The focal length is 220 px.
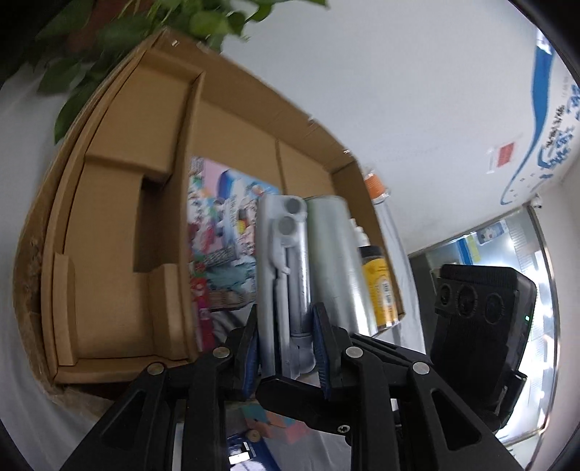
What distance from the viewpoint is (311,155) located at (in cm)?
38.9

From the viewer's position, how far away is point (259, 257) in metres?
0.107

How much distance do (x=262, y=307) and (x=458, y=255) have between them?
2.723 m

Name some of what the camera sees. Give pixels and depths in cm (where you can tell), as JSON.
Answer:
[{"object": "folding stand", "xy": [284, 275], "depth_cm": 10.7}, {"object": "cardboard box", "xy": [108, 225]}]

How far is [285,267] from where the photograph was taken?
107 mm

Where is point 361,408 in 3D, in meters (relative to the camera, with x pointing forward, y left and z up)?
(0.048, -0.020, -0.045)

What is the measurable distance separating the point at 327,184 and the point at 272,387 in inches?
15.56

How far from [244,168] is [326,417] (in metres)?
0.250

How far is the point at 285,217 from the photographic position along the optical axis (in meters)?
0.109

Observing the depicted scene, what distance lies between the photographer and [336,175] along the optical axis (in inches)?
17.64

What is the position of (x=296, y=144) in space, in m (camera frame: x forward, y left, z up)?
(0.352, -0.009, 0.175)

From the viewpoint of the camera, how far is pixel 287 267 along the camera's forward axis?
0.356 ft

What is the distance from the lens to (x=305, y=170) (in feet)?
1.213

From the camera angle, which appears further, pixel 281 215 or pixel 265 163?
pixel 265 163

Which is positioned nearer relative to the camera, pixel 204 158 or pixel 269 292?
pixel 269 292

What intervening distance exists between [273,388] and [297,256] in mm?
65

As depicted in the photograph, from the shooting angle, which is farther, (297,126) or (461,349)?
(297,126)

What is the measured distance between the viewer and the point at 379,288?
0.267 meters
